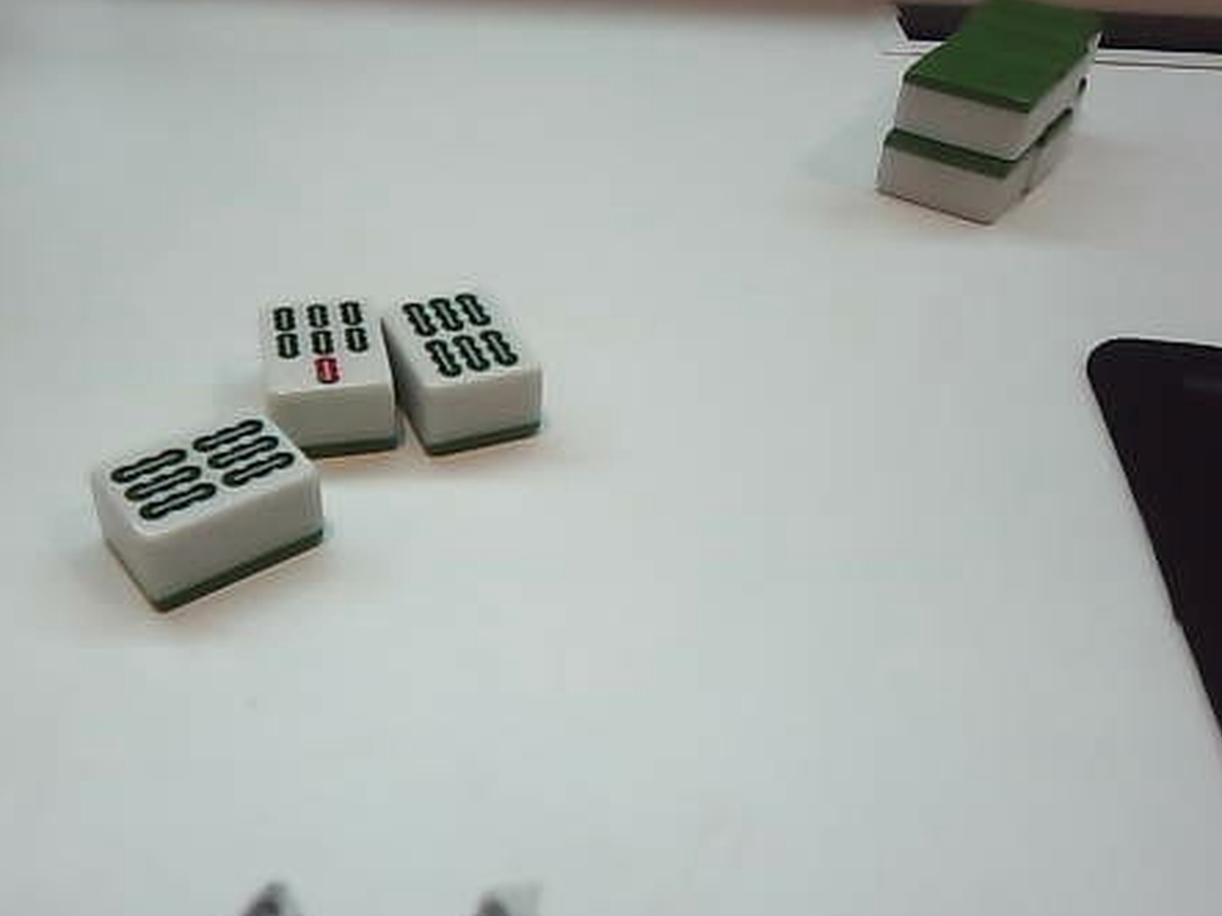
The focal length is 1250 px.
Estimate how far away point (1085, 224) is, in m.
0.438
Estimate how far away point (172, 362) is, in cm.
36.4
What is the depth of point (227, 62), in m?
0.552
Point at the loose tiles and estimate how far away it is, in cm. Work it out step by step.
Location: (326, 409)
Endpoints: (267, 384), (390, 370)
Apparent size = sqrt((390 - 267)^2 + (384 - 370)^2) = 124 px
Real size ≈ 3.1 cm
Depth = focal length * real size / apparent size = 1250 * 3.1 / 124 = 31.2 cm
